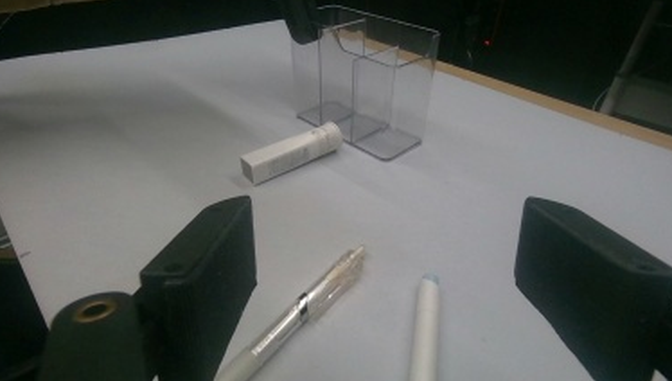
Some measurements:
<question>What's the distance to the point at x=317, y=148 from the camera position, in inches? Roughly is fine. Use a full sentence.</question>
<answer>The distance between the camera and the point at x=317, y=148 comes out to 13 in.</answer>
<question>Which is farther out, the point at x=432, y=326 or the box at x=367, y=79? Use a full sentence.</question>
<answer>Comparing the point at x=432, y=326 with the box at x=367, y=79, the object at greater depth is the box at x=367, y=79.</answer>
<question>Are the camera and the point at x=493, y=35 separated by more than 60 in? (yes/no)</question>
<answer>yes</answer>
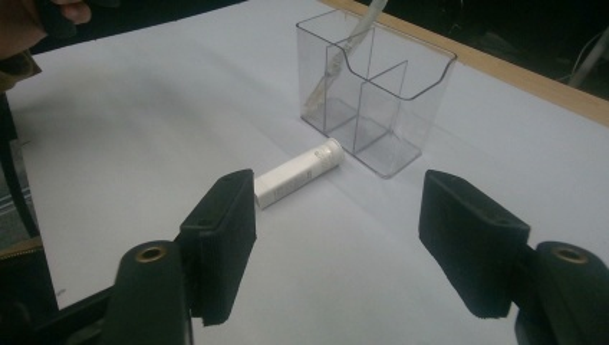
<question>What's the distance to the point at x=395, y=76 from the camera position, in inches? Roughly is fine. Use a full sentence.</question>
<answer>The distance between the camera and the point at x=395, y=76 comes out to 11 in.</answer>
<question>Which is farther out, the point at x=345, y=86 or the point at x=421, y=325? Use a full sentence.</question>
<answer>Comparing the point at x=345, y=86 with the point at x=421, y=325, the object at greater depth is the point at x=345, y=86.</answer>
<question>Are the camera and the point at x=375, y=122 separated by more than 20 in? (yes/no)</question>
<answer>no</answer>
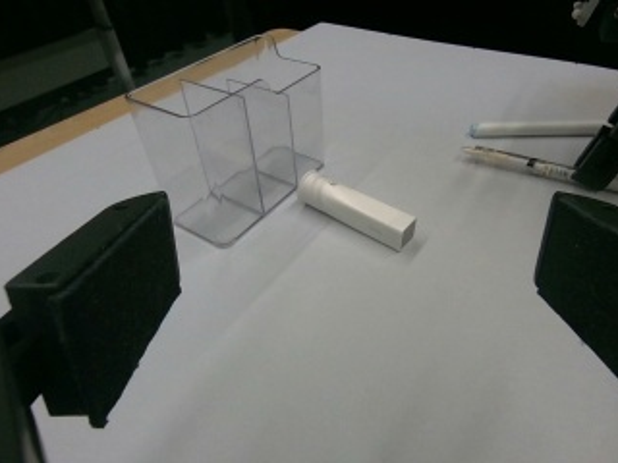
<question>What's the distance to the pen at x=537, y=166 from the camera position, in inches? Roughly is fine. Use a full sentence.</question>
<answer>The distance between the camera and the pen at x=537, y=166 comes out to 13 in.</answer>
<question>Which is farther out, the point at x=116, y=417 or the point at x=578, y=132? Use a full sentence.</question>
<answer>Comparing the point at x=116, y=417 with the point at x=578, y=132, the object at greater depth is the point at x=578, y=132.</answer>
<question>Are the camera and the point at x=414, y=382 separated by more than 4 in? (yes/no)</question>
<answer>yes</answer>
